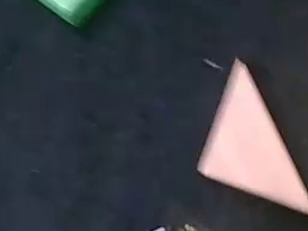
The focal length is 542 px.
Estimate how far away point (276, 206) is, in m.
0.154
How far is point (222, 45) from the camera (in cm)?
17.0
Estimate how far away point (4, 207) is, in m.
0.169
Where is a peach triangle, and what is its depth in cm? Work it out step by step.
Pixel: (249, 149)
Opposite edges: (203, 174), (281, 136)
Apparent span = √((281 - 203)² + (174 - 136)²) = 87 px
Real span ≈ 2.4 cm
Depth = focal length × real span / apparent span = 542 × 2.4 / 87 = 15.0 cm
